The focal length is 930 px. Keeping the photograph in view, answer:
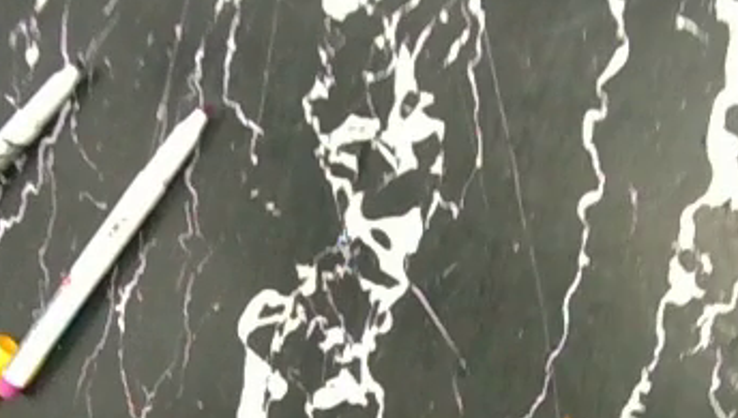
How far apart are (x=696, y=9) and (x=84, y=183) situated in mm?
219

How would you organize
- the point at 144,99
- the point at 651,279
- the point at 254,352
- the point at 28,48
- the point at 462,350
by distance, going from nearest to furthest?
the point at 651,279, the point at 462,350, the point at 254,352, the point at 144,99, the point at 28,48

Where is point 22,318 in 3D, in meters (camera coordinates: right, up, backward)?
(-0.130, -0.042, -0.355)

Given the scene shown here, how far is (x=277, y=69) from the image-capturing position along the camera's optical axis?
0.322m

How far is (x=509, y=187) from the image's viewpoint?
27.8 centimetres

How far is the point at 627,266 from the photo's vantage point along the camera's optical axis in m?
0.258

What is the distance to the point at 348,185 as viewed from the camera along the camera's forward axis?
302mm

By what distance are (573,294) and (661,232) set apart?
30mm

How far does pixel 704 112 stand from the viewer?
10.11 inches

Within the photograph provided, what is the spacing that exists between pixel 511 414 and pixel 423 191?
0.242 feet

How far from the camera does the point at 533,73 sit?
0.281 m

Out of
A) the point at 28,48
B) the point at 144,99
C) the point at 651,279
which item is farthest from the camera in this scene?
the point at 28,48

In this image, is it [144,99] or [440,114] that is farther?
[144,99]

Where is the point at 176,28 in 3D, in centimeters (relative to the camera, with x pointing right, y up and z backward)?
(-6.7, 6.2, -34.5)

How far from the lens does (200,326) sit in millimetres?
318

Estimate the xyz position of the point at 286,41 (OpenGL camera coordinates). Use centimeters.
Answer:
(-2.7, 5.5, -32.3)

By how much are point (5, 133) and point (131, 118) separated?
2.09 inches

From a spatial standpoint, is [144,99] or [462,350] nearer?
[462,350]

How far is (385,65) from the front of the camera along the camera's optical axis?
304mm

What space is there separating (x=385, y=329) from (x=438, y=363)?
21 millimetres

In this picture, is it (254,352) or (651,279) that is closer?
(651,279)

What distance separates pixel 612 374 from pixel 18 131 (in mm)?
237

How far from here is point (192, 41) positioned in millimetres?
340
